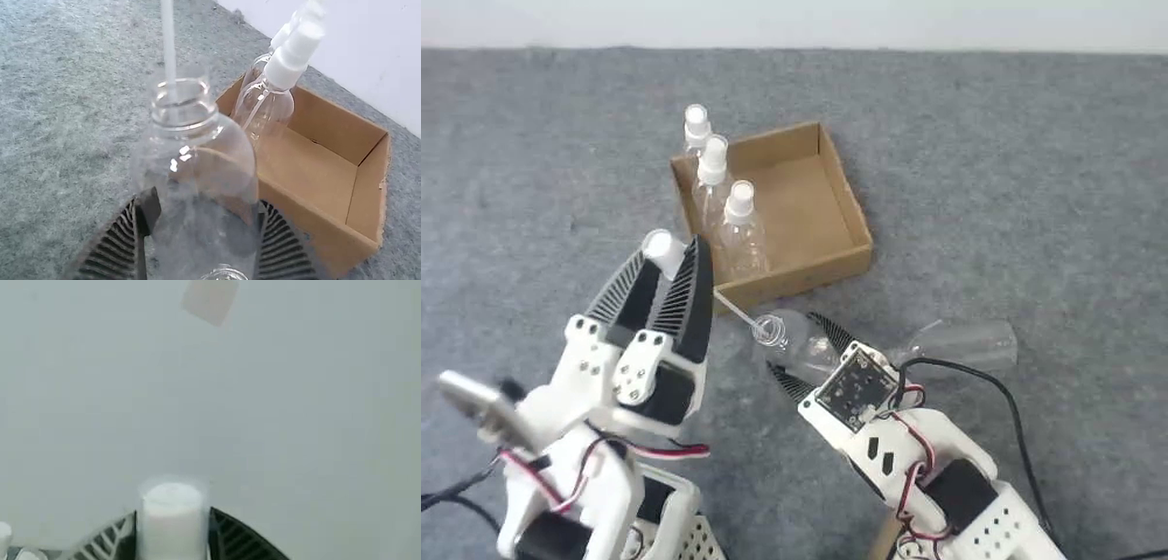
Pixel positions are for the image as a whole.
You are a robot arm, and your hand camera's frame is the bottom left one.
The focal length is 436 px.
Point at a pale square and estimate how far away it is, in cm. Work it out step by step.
Position in the image: (208, 295)
Endpoints: (189, 283), (230, 304)
Size in the image = √((230 − 189)² + (304 − 283)²) = 46 px
Actual size ≈ 5.8 cm
Distance from the camera = focal length × actual size ÷ size in the image = 436 × 5.8 ÷ 46 = 55.0 cm
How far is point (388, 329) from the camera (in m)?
0.64
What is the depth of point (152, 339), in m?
0.52
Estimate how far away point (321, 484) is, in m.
0.70
